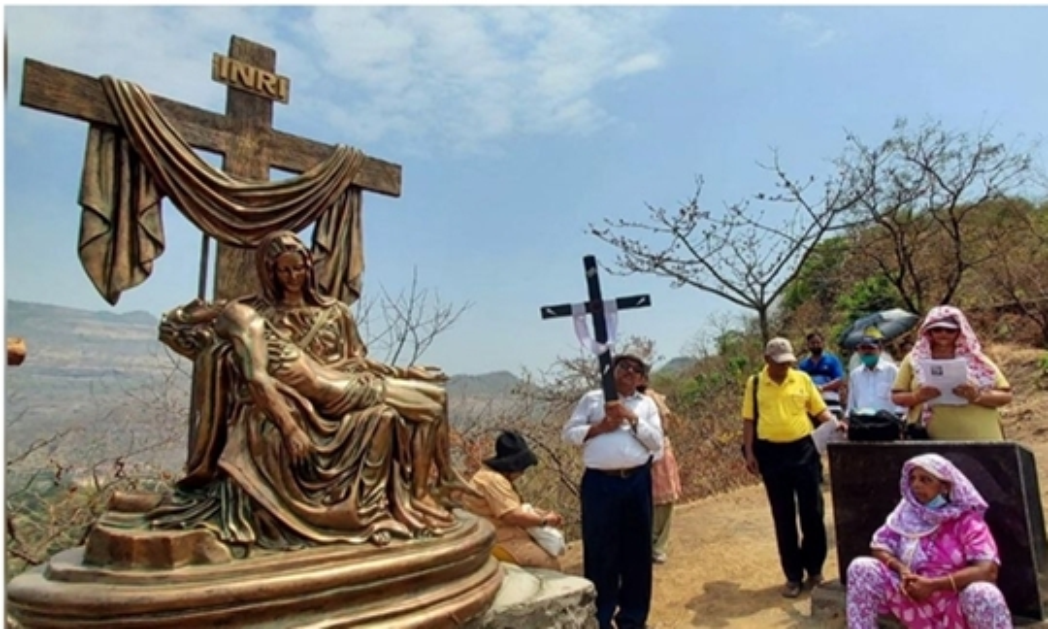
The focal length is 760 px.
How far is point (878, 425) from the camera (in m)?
4.680
